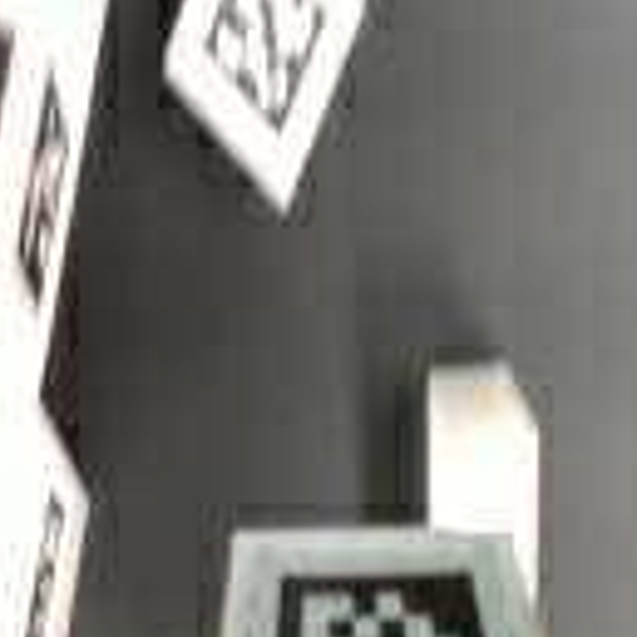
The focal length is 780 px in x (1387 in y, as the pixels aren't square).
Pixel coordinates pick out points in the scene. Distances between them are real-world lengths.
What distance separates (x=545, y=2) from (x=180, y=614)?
0.132 meters

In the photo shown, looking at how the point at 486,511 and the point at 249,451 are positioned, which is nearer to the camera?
the point at 486,511

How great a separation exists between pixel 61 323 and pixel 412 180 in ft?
0.303

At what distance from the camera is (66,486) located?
18.6 cm

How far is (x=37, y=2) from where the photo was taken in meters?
0.123

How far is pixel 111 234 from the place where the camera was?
0.199m

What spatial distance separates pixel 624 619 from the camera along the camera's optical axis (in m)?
0.220

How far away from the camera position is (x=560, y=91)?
0.197 m

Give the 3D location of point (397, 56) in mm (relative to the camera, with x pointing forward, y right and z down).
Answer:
(194, 20, -36)

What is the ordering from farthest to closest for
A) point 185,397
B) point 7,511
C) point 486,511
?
1. point 185,397
2. point 486,511
3. point 7,511

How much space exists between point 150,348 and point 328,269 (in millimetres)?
48

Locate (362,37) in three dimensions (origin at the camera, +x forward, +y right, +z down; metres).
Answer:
(0.193, 0.011, -0.039)

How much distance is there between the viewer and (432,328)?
205 mm

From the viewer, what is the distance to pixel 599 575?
0.716 ft

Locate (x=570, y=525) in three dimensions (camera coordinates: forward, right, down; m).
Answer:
(0.216, 0.070, 0.032)

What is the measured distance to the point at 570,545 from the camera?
21.6 centimetres

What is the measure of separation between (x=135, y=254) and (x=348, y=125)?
5.7 cm

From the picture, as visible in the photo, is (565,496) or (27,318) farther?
(565,496)

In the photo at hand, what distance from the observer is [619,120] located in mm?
198

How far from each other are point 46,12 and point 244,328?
0.287 feet

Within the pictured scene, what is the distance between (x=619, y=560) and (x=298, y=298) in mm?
100

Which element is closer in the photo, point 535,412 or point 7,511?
point 7,511

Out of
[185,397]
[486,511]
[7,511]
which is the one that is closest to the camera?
[7,511]
